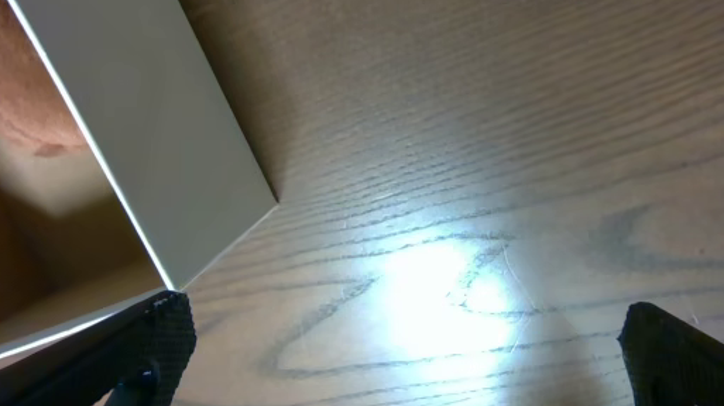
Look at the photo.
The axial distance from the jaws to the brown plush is 11.6 cm.
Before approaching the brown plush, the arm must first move 17.0 cm left and 1.9 cm up.
